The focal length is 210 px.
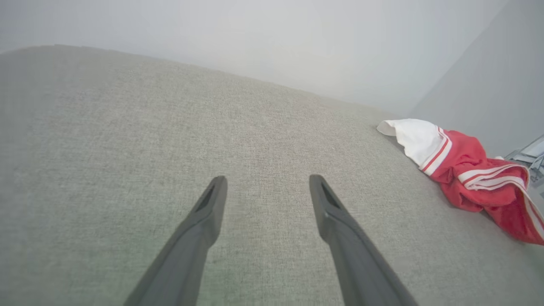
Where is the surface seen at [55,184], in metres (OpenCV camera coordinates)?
(-0.170, 0.028, 0.158)

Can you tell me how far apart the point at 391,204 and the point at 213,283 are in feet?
0.675

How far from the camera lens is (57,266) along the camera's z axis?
12.6 centimetres

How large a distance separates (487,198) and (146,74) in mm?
488

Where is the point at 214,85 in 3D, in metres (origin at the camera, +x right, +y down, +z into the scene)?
(-0.085, -0.095, 0.318)

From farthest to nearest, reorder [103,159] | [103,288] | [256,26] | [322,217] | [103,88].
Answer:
[256,26], [103,88], [103,159], [103,288], [322,217]

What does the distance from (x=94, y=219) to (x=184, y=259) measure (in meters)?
0.138

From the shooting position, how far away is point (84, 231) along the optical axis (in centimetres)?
14.3

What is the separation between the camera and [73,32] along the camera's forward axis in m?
0.425

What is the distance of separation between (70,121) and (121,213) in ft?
0.410

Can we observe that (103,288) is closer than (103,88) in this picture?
Yes

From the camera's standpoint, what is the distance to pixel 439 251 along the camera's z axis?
0.218 meters

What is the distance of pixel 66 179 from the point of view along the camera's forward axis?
0.533 feet

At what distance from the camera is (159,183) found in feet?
0.590

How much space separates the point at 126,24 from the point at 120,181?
1.419ft

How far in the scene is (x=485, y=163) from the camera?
289 mm

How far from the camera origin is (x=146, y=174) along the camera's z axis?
183mm

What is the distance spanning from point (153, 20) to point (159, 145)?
381 mm

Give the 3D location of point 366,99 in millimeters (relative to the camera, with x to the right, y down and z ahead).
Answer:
(315, -159, 680)

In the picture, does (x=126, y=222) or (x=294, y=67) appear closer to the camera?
(x=126, y=222)

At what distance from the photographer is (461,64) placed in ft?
2.061

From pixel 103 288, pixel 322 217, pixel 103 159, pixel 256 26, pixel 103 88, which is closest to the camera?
pixel 322 217
